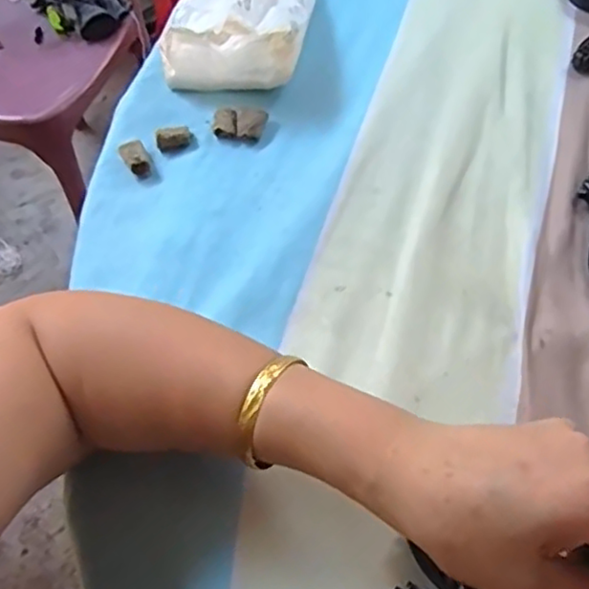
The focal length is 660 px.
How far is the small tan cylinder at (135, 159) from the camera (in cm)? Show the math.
Edge pixels: (126, 142), (148, 177)
Physical span ~ 2.8 cm
Span in pixels = sqrt((148 - 126)**2 + (177 - 142)**2) = 41 px
Depth = focal length * physical span / span in pixels = 660 * 2.8 / 41 = 45.1 cm
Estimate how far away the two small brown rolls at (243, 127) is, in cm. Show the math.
Edge pixels: (211, 123), (265, 126)
Physical span ~ 3.9 cm
Span in pixels = sqrt((265 - 211)**2 + (126 - 123)**2) = 54 px
Depth = focal length * physical span / span in pixels = 660 * 3.9 / 54 = 47.7 cm
